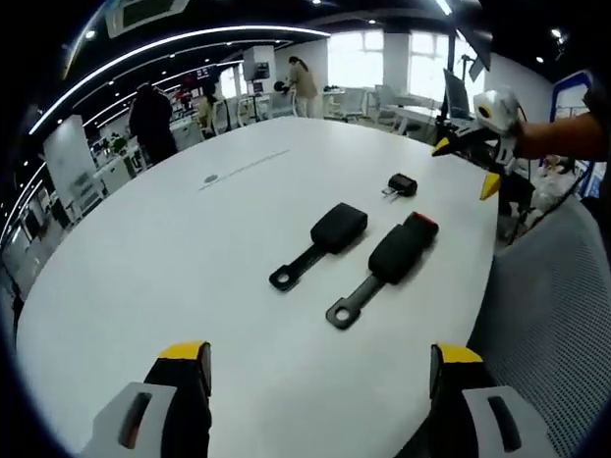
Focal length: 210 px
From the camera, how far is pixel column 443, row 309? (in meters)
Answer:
The distance between the lens and pixel column 443, row 309 is 0.194 meters.
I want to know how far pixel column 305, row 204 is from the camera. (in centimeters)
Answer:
From the lens, pixel column 305, row 204 is about 35.9 centimeters away.
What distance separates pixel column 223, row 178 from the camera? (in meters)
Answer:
The range from the camera to pixel column 223, row 178 is 0.471 meters.
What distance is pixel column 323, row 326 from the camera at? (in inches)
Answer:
Pixel column 323, row 326 is at a depth of 7.8 inches.
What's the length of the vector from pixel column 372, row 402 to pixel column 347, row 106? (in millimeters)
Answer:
The vector from pixel column 372, row 402 to pixel column 347, row 106 has a length of 4367 millimeters.
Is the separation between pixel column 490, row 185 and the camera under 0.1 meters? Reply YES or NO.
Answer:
NO.
